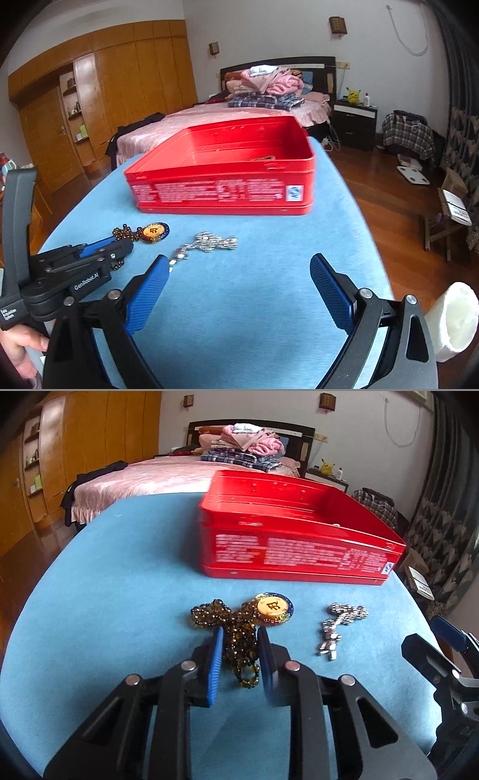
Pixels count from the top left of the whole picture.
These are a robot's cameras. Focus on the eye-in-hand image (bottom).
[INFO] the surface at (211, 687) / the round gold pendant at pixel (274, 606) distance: 0.092 m.
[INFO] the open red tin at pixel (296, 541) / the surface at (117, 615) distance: 0.170 m.
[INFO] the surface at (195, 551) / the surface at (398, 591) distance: 0.292 m.
